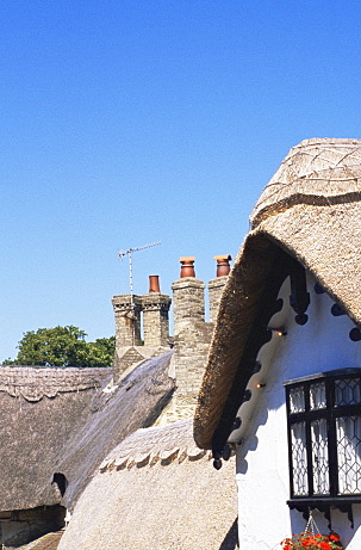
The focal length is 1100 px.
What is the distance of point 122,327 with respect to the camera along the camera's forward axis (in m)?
36.7

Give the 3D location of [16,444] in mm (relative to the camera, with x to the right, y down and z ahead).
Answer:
(-5155, 5298, 33991)

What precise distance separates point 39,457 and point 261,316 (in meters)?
18.9

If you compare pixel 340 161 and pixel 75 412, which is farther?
pixel 75 412

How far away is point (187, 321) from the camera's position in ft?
89.0

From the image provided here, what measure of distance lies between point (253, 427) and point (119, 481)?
315 inches

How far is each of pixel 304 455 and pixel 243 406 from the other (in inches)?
67.0

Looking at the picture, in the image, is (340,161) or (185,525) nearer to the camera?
(340,161)

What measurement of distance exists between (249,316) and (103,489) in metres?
10.3

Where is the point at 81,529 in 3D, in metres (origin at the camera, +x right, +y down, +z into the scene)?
(-2.28, 5.86, 24.95)

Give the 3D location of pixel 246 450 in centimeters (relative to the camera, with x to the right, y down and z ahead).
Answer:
(104, 276, 1723)

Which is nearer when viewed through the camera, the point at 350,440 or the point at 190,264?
the point at 350,440

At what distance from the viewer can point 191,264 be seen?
28.5 meters

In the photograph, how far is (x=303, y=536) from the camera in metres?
14.9

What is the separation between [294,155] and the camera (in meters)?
16.0

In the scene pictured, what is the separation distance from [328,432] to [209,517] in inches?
182

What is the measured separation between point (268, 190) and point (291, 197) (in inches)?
27.3

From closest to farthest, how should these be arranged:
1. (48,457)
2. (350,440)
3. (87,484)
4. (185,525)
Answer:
(350,440) < (185,525) < (87,484) < (48,457)

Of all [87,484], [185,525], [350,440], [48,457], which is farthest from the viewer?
[48,457]

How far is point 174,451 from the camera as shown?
22125 mm

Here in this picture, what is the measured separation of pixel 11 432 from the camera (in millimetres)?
34355

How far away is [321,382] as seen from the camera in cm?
1544

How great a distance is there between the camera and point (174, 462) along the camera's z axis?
21983 millimetres
